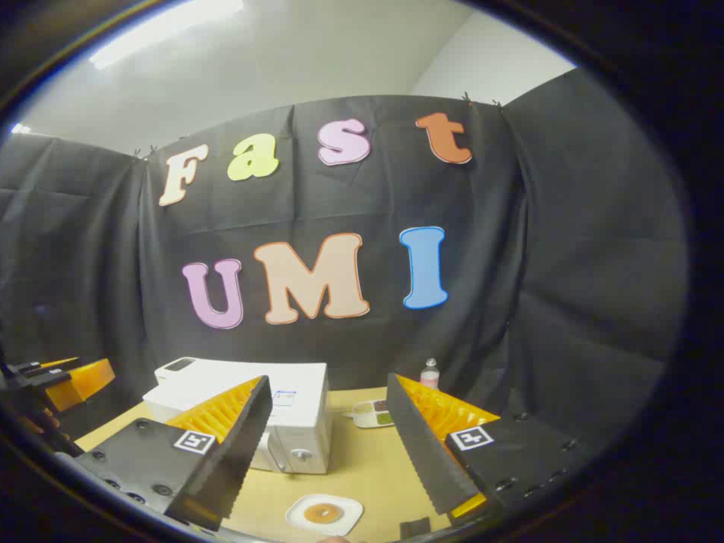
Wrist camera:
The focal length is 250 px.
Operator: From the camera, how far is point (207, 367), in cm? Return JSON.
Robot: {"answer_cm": 52.3}
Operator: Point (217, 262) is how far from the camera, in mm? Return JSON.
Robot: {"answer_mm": 765}
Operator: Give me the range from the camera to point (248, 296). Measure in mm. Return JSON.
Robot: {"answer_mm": 771}
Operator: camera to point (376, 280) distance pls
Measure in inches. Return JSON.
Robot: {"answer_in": 30.9}
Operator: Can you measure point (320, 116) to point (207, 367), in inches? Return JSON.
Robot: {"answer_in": 43.5}
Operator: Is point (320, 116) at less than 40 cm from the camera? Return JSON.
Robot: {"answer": false}
